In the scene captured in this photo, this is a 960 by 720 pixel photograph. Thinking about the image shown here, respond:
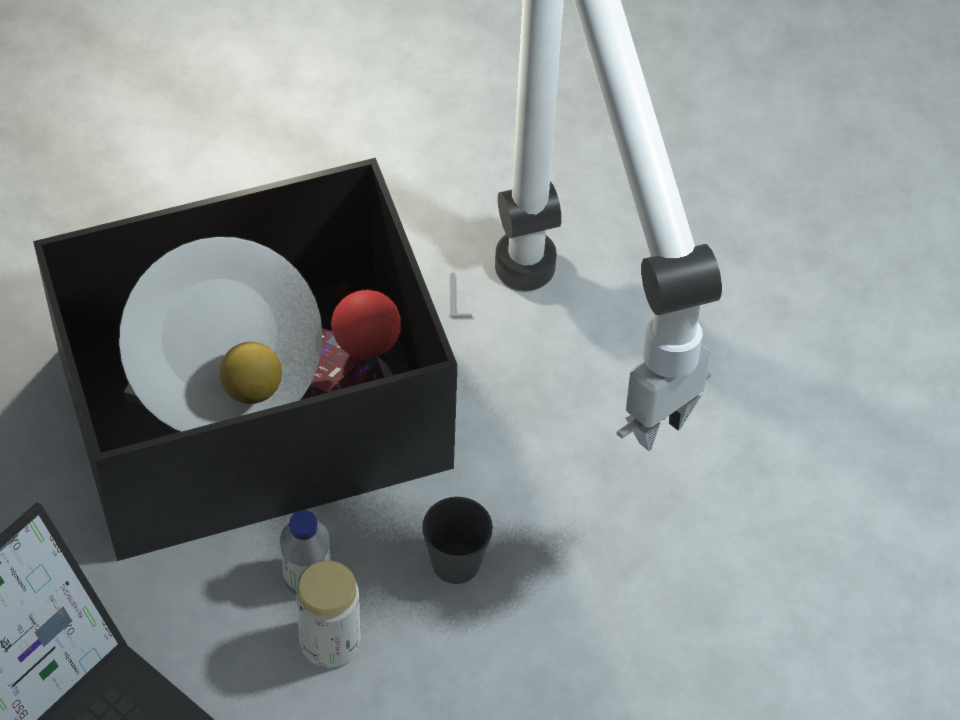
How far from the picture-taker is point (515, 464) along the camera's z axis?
2.616m

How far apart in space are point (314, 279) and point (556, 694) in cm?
60.8

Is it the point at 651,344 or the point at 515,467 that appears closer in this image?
the point at 651,344

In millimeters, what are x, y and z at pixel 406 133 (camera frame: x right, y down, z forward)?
(-95, -292, 2885)

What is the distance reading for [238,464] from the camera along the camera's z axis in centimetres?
244.6

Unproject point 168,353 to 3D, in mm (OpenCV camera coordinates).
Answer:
(-346, -7, 2491)

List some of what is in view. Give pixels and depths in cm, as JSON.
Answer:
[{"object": "jar", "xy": [328, 613], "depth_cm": 235.7}, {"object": "bottle", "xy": [302, 546], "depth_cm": 243.1}]

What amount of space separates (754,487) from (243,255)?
65.0 cm

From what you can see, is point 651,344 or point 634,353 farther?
point 634,353

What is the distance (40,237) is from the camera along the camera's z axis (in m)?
2.777

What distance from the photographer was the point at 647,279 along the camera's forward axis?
217.3cm

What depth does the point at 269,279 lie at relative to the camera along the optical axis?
2502 mm

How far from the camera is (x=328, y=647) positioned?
2418 millimetres

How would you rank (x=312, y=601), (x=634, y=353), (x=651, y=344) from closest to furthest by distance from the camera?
(x=651, y=344) < (x=312, y=601) < (x=634, y=353)

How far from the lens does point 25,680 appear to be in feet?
7.794

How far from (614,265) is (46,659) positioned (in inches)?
33.81

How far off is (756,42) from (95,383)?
3.269 ft

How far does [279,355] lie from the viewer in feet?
8.271
